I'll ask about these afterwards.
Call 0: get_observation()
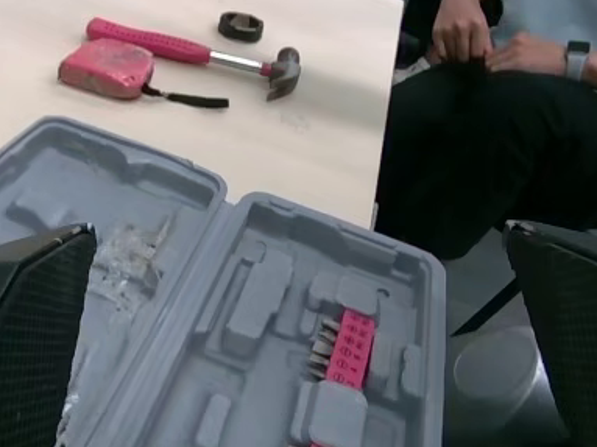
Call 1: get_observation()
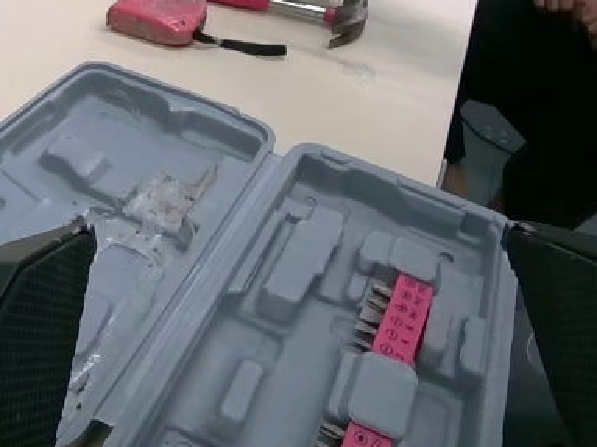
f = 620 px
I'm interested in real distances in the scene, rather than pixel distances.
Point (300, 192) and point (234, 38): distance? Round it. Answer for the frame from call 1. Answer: approx. 0.18 m
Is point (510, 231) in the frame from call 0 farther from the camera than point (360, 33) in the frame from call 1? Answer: no
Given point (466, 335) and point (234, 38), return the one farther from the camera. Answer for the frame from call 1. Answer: point (234, 38)
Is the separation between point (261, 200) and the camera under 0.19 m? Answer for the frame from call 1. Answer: no
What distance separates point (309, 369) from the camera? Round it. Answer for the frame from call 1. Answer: approx. 0.24 m
